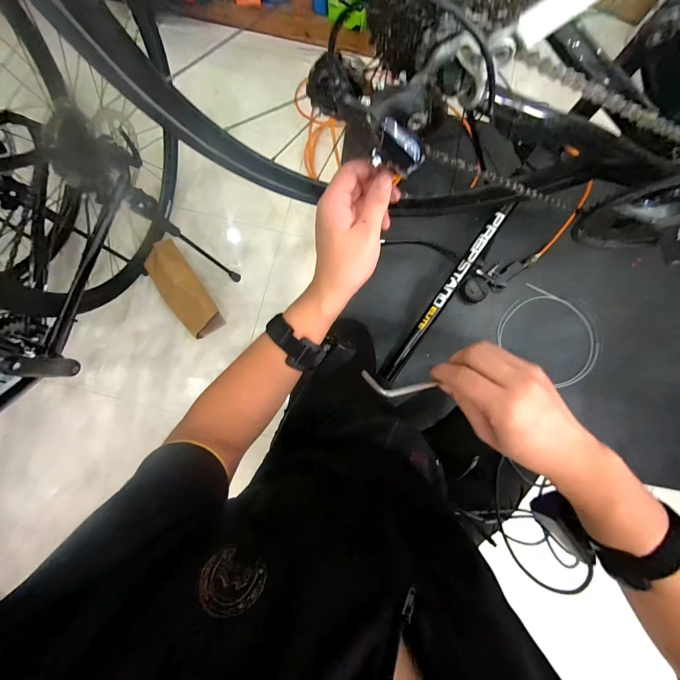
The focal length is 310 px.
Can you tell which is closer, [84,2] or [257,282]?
[84,2]

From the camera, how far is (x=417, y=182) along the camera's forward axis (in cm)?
48.2

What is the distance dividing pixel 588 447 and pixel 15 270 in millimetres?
962

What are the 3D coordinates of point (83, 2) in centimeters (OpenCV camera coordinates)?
(-20.9, -27.5, 25.1)

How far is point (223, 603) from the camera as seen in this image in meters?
0.172

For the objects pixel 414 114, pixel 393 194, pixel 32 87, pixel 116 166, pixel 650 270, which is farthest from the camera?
pixel 650 270

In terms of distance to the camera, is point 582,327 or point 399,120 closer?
point 399,120

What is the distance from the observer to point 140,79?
311 mm

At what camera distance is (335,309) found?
31.2 cm

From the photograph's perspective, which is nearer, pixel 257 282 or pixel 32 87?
pixel 32 87

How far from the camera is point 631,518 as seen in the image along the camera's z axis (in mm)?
241

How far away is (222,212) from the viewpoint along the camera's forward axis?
3.187 feet

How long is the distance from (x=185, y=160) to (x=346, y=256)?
932 mm

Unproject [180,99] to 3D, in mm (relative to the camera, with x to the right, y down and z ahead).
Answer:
(-176, -265, 340)

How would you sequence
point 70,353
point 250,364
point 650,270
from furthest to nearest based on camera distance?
point 650,270, point 70,353, point 250,364

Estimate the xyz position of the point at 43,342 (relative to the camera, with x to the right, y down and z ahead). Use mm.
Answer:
(-584, 5, 606)

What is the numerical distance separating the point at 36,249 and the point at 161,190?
0.407 m

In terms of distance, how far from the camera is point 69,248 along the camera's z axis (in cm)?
84.1

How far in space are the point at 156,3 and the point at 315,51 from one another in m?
0.493

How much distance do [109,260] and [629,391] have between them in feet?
5.389

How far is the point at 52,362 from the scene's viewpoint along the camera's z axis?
61.9 centimetres

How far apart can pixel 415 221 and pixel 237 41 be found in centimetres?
85.4

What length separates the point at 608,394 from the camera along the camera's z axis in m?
1.092
